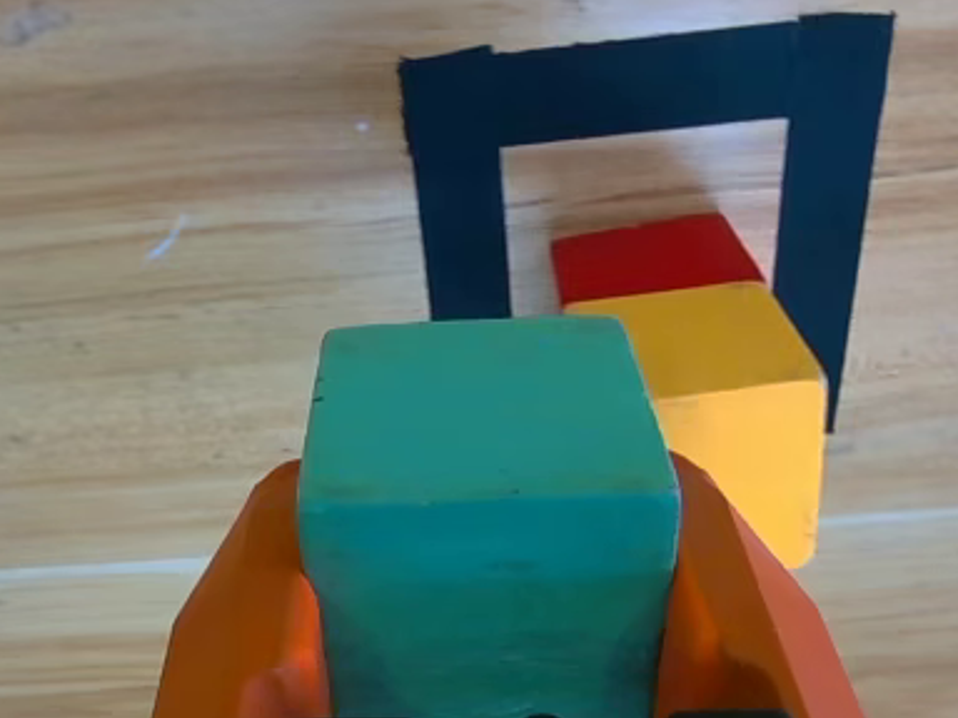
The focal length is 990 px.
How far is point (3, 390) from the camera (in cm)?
25.4
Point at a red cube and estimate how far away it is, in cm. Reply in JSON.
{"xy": [652, 253], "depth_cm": 21.1}
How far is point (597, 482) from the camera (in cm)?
10.5
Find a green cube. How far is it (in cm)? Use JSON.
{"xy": [482, 482], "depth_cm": 10.6}
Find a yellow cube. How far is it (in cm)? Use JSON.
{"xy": [719, 385], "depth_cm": 15.8}
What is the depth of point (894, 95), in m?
0.208
